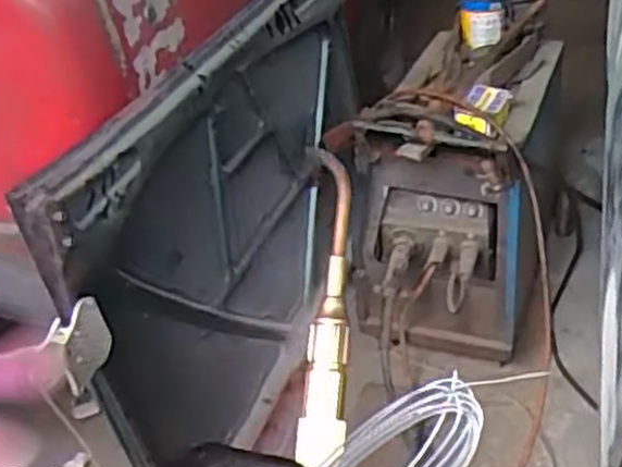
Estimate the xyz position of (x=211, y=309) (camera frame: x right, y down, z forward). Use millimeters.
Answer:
(-195, 149, 1632)

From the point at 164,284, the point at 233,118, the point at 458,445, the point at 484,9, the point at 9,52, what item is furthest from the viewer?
the point at 484,9

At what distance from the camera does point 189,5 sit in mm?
1448

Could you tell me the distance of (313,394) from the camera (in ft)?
1.606

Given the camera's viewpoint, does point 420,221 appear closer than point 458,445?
No

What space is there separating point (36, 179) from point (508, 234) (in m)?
0.929

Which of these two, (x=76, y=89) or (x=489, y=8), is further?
(x=489, y=8)

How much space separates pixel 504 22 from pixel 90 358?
1194 mm

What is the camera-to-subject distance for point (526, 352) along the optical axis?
192.0 centimetres

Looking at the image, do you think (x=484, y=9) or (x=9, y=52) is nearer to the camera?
(x=9, y=52)

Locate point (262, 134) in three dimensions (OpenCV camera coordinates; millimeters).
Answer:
(-104, -213, 1749)

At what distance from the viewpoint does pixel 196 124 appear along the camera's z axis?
4.938 feet

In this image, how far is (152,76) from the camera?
1408 mm

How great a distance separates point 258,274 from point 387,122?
461 mm

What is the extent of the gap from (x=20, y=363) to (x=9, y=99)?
1.437 ft

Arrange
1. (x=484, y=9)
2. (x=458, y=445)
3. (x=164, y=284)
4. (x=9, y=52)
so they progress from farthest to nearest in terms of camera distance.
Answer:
(x=484, y=9) → (x=164, y=284) → (x=9, y=52) → (x=458, y=445)

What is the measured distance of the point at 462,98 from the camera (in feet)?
5.252

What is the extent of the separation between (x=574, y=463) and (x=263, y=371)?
0.702 m

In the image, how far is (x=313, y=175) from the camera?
1.903 m

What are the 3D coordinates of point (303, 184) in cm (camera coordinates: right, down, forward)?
(-1.6, -11.5, 190.1)

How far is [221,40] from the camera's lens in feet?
5.076

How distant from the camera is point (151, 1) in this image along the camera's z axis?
136.5 centimetres

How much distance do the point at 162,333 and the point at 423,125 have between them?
610mm
